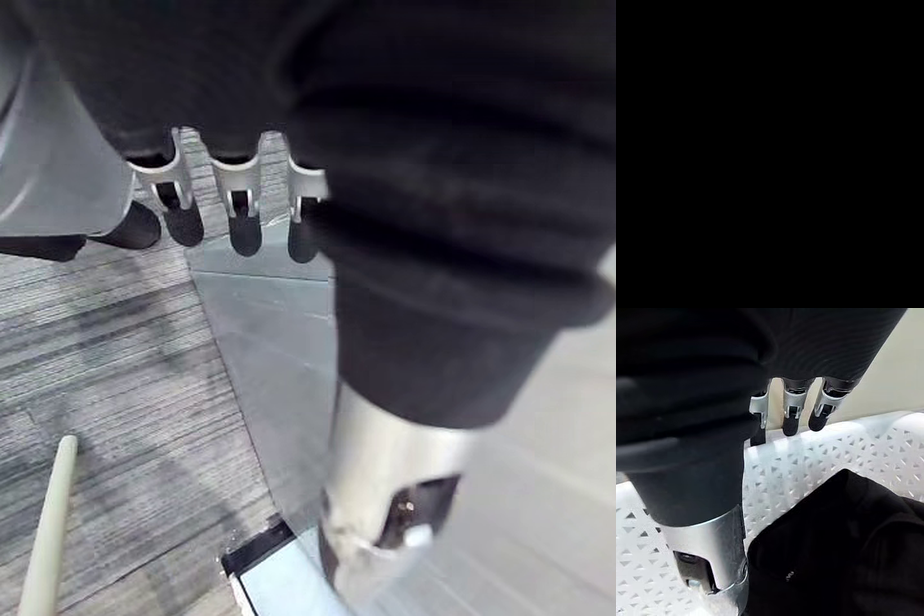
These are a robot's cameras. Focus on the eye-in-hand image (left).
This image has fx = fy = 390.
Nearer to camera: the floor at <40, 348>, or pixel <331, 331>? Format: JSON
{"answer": "pixel <331, 331>"}

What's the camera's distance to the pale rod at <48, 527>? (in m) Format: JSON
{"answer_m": 0.371}

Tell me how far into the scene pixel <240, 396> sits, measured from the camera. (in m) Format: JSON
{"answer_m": 0.597}

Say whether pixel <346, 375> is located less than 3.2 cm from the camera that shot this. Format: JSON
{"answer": false}

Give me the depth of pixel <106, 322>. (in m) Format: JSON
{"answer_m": 0.542}

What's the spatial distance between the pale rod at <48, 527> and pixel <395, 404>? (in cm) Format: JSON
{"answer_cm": 45.6}

